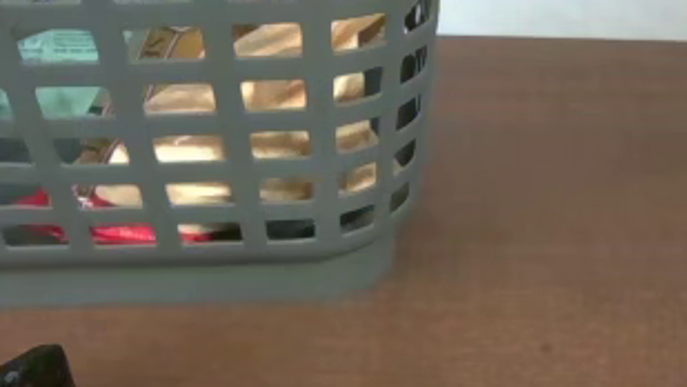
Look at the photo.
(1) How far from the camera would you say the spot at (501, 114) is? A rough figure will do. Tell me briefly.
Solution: It's about 49 cm away.
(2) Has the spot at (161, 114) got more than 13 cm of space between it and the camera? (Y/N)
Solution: Y
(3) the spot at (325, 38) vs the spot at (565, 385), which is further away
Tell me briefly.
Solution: The spot at (565, 385), by depth.
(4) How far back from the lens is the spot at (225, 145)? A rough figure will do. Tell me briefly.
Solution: 29 cm or so.
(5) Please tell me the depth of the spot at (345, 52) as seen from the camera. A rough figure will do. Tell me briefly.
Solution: Estimated at 27 cm.
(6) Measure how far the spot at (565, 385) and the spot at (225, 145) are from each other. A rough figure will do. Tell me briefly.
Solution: About 17 cm apart.
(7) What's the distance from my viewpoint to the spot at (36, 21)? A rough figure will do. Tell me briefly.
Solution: Looks like 26 cm.
